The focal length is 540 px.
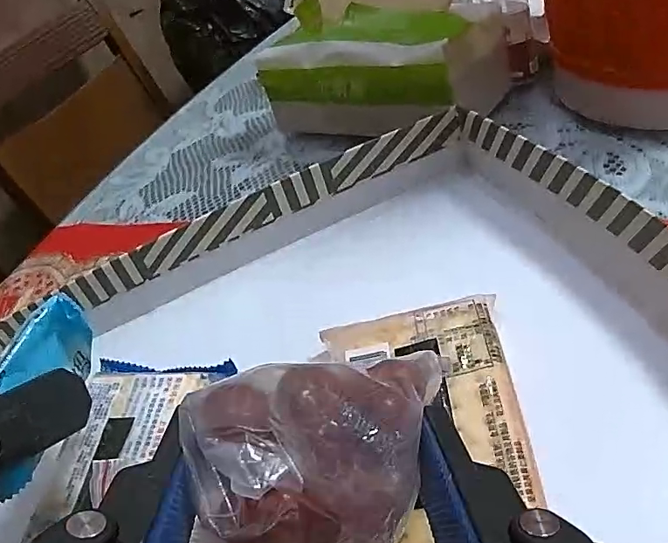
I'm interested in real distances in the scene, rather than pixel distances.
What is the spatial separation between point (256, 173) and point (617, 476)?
310 mm

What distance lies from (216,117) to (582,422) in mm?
437

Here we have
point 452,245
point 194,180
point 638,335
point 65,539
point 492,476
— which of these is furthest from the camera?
point 194,180

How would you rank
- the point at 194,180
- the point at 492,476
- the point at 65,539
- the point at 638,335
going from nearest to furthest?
1. the point at 65,539
2. the point at 492,476
3. the point at 638,335
4. the point at 194,180

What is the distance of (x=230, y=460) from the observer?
0.341ft

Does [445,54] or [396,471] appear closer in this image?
[396,471]

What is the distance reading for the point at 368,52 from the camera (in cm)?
31.2

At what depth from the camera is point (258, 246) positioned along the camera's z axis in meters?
0.270

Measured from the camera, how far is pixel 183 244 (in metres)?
0.254

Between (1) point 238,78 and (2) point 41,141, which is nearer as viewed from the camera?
(1) point 238,78

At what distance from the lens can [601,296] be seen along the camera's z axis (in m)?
0.192

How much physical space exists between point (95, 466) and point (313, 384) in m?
0.110

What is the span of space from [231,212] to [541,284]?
0.145 metres

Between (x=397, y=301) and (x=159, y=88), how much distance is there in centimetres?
87.9

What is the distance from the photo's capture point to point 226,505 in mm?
101

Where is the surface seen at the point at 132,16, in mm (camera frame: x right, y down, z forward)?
(-446, -581, 1058)

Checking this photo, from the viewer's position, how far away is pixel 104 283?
24.9 centimetres

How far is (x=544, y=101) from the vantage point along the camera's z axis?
0.349m

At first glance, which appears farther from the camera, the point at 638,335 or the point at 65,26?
the point at 65,26

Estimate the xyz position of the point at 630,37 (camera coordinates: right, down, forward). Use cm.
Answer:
(17.5, -13.6, 25.9)

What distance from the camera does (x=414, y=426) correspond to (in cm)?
11.0

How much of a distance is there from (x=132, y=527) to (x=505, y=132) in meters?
0.224

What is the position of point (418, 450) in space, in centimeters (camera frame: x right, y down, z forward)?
(1.8, 3.7, 10.9)
